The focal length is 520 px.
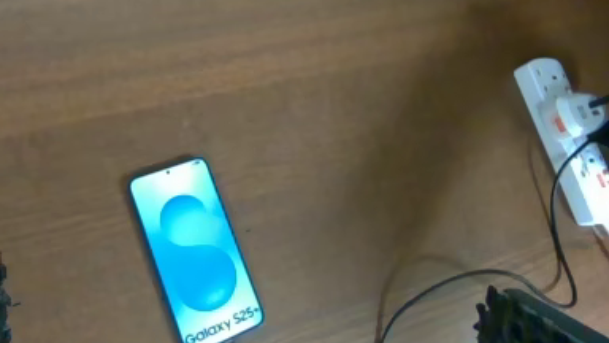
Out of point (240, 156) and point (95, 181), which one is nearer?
point (95, 181)

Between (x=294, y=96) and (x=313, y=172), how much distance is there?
83 millimetres

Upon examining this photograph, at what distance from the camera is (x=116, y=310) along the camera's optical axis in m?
0.42

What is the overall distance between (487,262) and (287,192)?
0.24 metres

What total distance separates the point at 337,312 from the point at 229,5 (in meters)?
0.33

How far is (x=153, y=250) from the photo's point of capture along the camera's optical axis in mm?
438

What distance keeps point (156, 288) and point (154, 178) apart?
0.308ft

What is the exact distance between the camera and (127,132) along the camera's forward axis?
459mm

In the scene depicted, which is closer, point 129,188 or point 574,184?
point 129,188

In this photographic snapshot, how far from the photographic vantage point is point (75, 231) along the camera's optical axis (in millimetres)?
422

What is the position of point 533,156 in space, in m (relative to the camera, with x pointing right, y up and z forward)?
(0.276, 0.020, 0.653)

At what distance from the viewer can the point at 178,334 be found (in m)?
0.44

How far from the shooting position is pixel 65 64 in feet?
1.47

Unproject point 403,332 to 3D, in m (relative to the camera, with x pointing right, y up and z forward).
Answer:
(0.094, -0.155, 0.524)

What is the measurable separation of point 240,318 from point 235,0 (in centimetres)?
32.1

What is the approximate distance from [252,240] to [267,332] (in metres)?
0.08

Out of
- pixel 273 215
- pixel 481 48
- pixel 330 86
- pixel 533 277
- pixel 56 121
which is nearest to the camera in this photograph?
pixel 56 121

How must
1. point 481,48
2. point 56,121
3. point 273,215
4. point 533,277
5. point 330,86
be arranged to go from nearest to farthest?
point 56,121 → point 273,215 → point 330,86 → point 533,277 → point 481,48

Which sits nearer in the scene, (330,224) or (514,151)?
(330,224)

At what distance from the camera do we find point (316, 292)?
0.50m

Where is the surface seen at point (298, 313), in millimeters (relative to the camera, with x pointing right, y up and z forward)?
(-7, -129, 485)

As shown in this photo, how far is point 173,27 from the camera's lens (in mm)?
501

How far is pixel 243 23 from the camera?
1.753 feet
